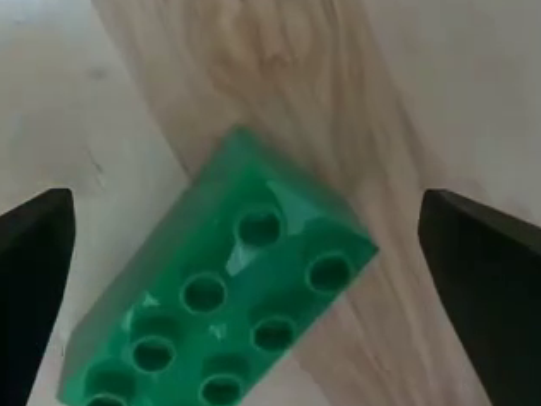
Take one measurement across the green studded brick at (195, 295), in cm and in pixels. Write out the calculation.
Actual size: about 3.4 cm
Edge pixels: (139, 251), (276, 359)
Size in the image = sqrt((276 - 139)^2 + (359 - 251)^2) = 174 px
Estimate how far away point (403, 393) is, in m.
0.140
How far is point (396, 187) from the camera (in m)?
0.121
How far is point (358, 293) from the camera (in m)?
0.129
